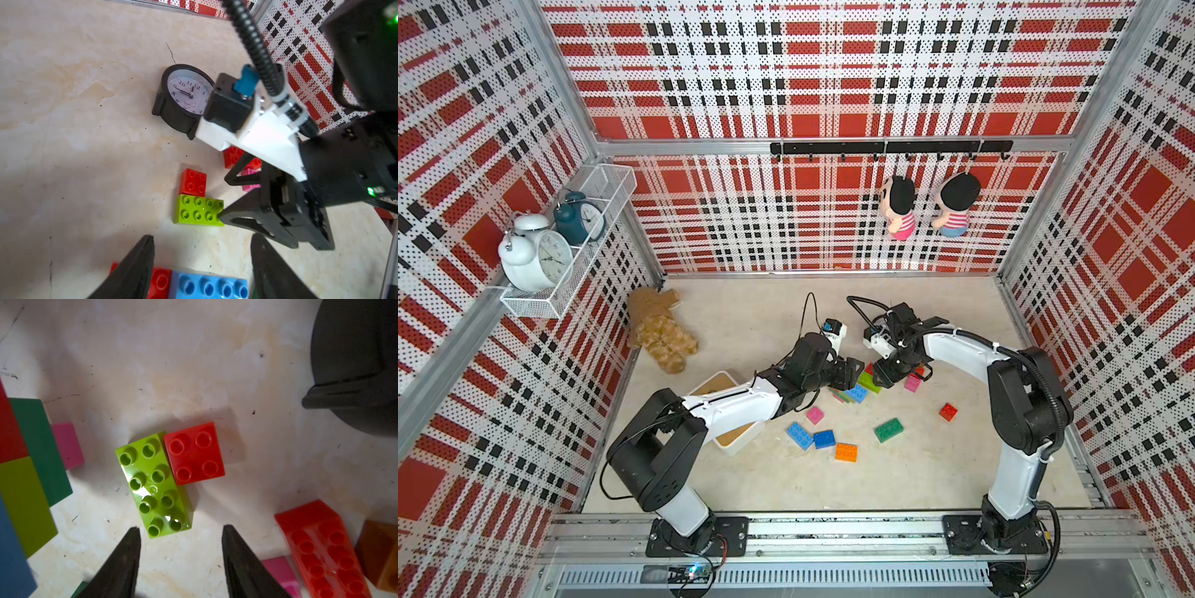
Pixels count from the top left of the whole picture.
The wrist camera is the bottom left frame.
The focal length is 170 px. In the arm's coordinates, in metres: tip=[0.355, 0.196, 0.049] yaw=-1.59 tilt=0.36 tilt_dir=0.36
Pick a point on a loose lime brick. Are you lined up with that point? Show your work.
Loose lime brick: pixel (156, 485)
Where the gripper would land: (182, 527)
Gap right in the picture: about -0.017 m
Gap up in the picture: about 0.025 m
Picture right, in the arm's axes = (cos(yaw), sin(yaw)) = (cos(-1.59), sin(-1.59)) = (-0.019, -1.000)
Picture up, in the arm's axes = (-sin(yaw), cos(yaw)) = (1.000, -0.019)
Move = gap right * picture right + gap up * picture up = -0.017 * (-0.019, -1.000) + 0.025 * (1.000, -0.019) = (0.025, 0.017) m
Goal = tip + move = (0.355, 0.196) + (0.025, 0.017) = (0.380, 0.213) m
Length of the move = sqrt(0.025^2 + 0.017^2) = 0.030 m
Lined up (within 0.02 m)? 0.030 >= 0.02, so no
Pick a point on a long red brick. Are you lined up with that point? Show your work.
Long red brick: pixel (326, 549)
Where the gripper would land: (182, 527)
Gap right in the picture: about 0.086 m
Gap up in the picture: about -0.006 m
Picture right, in the arm's axes = (cos(yaw), sin(yaw)) = (cos(-1.59), sin(-1.59)) = (-0.019, -1.000)
Picture up, in the arm's axes = (-sin(yaw), cos(yaw)) = (1.000, -0.019)
Move = gap right * picture right + gap up * picture up = 0.086 * (-0.019, -1.000) + (-0.006) * (1.000, -0.019) = (-0.008, -0.086) m
Goal = tip + move = (0.355, 0.196) + (-0.008, -0.086) = (0.347, 0.110) m
Length of the move = sqrt((-0.008)^2 + (-0.086)^2) = 0.086 m
Lined up (within 0.02 m)? 0.086 >= 0.02, so no
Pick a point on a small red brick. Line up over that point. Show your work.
Small red brick: pixel (195, 453)
Where the gripper would land: (182, 527)
Gap right in the picture: about 0.007 m
Gap up in the picture: about 0.046 m
Picture right, in the arm's axes = (cos(yaw), sin(yaw)) = (cos(-1.59), sin(-1.59)) = (-0.019, -1.000)
Picture up, in the arm's axes = (-sin(yaw), cos(yaw)) = (1.000, -0.019)
Move = gap right * picture right + gap up * picture up = 0.007 * (-0.019, -1.000) + 0.046 * (1.000, -0.019) = (0.046, -0.008) m
Goal = tip + move = (0.355, 0.196) + (0.046, -0.008) = (0.401, 0.188) m
Length of the move = sqrt(0.046^2 + (-0.008)^2) = 0.047 m
Lined up already (within 0.02 m)? 0.047 >= 0.02, so no
